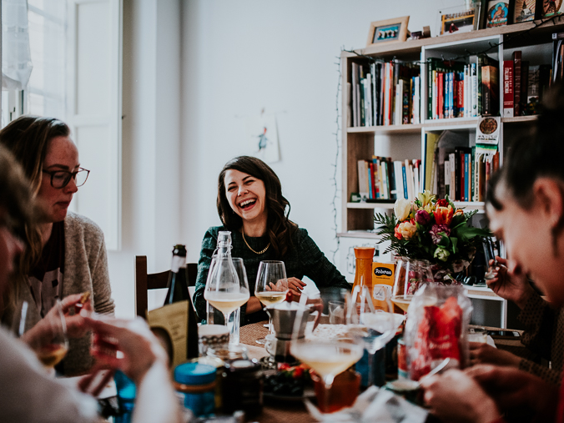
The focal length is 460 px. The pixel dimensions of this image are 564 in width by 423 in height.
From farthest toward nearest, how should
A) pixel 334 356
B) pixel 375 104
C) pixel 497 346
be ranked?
pixel 375 104, pixel 497 346, pixel 334 356

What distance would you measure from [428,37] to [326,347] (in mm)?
2424

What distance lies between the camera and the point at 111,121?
334 centimetres

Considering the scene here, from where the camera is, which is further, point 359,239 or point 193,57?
point 193,57

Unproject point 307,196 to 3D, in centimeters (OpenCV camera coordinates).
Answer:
(19, -11, 344)

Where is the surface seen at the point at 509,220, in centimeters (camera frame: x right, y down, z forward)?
(43, 2, 88)

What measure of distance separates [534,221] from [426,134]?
6.62 feet

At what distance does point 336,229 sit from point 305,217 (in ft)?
0.87

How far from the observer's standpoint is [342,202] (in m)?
2.98

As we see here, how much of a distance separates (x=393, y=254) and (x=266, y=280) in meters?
0.55

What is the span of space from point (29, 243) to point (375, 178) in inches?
84.0

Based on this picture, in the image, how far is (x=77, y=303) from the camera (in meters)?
1.03

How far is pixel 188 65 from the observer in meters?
3.81

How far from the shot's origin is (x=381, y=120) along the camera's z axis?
2.92 m

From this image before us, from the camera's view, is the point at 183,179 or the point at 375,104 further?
the point at 183,179

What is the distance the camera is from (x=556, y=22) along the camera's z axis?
237 cm

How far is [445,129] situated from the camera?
2.73 metres

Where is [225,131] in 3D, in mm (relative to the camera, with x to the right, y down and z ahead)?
(-452, -643, 3727)

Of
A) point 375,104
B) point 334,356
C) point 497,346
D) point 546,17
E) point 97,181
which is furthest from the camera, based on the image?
point 97,181

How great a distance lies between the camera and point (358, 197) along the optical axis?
2999mm

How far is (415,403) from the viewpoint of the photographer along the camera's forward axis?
0.88 meters

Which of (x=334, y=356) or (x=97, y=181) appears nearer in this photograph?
(x=334, y=356)

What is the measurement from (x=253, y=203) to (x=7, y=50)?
1601 millimetres
